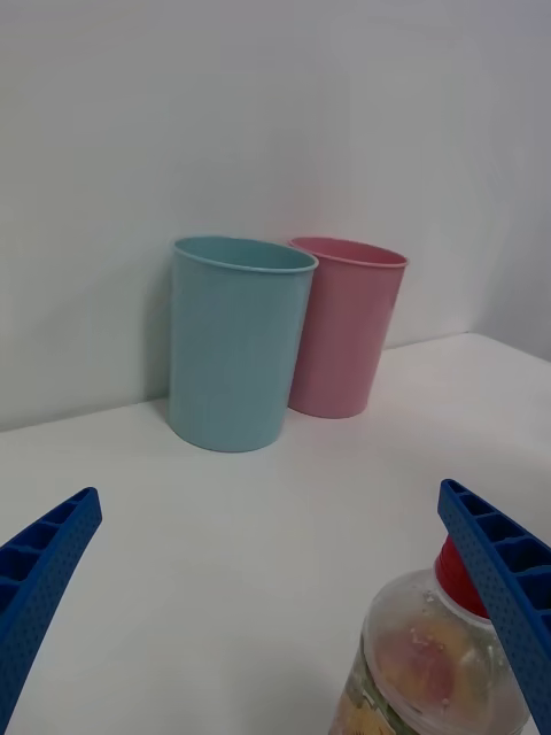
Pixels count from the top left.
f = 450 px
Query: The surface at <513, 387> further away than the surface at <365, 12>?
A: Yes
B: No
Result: A
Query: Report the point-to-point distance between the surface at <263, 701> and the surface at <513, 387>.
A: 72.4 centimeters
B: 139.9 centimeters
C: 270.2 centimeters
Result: A
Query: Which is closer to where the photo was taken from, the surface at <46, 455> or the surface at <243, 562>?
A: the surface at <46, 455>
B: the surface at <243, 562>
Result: B
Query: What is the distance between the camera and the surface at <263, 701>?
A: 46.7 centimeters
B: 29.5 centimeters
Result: B
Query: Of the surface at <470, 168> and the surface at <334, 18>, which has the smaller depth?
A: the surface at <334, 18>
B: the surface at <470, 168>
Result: A
